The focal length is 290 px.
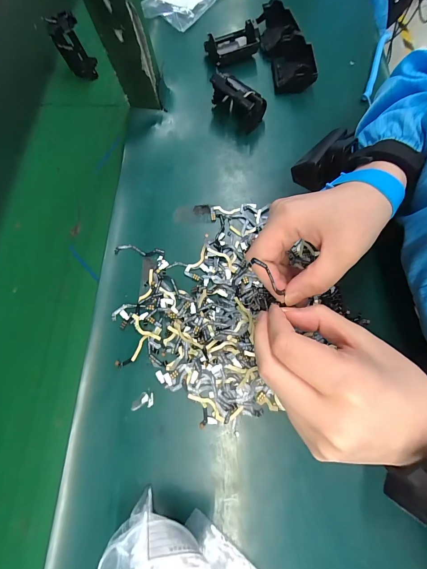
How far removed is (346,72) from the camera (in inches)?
30.85

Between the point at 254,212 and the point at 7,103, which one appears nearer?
the point at 254,212

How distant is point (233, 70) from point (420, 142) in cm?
30.5

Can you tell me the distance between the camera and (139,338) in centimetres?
29.7

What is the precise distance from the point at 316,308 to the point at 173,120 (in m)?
0.305

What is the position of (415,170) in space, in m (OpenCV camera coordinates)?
(0.157, -0.090, 0.209)

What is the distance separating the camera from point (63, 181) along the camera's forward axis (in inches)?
14.45

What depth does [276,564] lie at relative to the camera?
10.26 inches

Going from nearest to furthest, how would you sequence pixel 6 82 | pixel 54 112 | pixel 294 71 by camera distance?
pixel 294 71
pixel 54 112
pixel 6 82

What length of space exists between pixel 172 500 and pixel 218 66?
1.650ft

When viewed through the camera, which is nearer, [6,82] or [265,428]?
[265,428]

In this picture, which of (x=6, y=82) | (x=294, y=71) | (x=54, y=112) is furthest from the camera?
(x=6, y=82)

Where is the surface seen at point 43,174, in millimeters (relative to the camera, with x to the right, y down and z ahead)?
(-217, -144, 362)

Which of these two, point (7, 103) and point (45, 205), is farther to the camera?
point (7, 103)

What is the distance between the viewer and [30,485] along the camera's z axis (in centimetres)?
30.4

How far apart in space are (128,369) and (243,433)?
11.8cm

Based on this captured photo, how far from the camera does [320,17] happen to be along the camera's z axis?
1.983 feet

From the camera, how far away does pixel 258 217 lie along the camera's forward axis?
12.67 inches

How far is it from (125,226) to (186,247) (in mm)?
75

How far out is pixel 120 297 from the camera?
1.010 feet

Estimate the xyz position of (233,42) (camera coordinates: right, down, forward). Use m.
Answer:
(0.029, -0.361, 0.380)

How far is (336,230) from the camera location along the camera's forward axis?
194 millimetres

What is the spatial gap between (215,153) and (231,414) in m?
0.289
